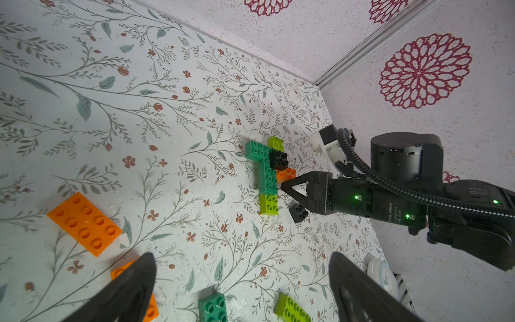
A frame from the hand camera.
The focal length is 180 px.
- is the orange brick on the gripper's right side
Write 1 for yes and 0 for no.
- 0
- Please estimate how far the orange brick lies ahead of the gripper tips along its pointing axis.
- 0.087 m
